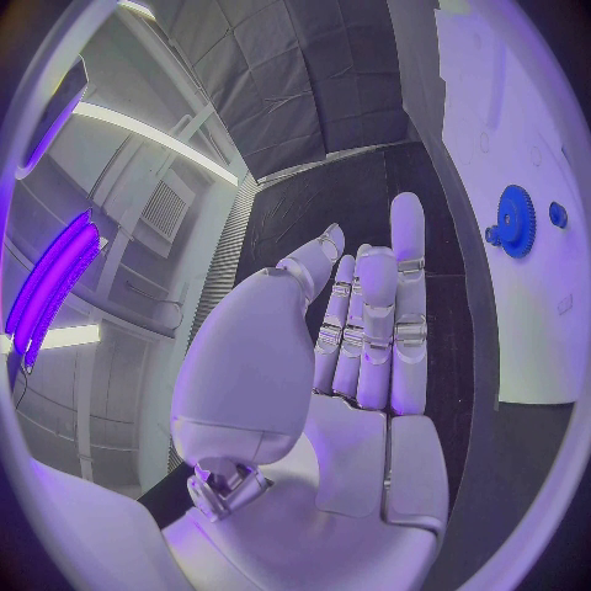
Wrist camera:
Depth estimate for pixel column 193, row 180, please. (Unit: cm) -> 149.2 cm
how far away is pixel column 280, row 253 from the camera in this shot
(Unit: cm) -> 89.9 cm
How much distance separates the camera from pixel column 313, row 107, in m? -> 0.733 m
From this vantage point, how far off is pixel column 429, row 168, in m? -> 0.624 m
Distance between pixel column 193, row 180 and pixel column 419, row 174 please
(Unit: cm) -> 206.0 cm
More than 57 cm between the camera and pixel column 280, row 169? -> yes
